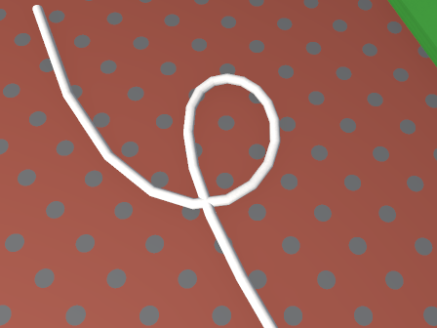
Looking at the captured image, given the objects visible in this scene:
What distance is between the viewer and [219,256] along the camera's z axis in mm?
164

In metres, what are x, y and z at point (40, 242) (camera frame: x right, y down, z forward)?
(-0.068, 0.030, 0.168)

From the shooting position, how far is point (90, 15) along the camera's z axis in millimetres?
209

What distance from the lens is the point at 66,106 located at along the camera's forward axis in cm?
19.1

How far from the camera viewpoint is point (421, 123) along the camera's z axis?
0.599 ft

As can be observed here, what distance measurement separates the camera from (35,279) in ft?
0.54

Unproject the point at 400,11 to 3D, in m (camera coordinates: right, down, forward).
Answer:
(0.088, -0.074, 0.203)

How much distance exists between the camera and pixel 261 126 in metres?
0.18

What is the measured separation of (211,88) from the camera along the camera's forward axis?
0.623ft

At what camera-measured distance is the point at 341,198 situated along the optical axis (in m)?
0.17

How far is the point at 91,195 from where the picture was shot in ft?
0.57

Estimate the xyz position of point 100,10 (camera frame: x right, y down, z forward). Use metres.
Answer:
(-0.055, -0.072, 0.210)
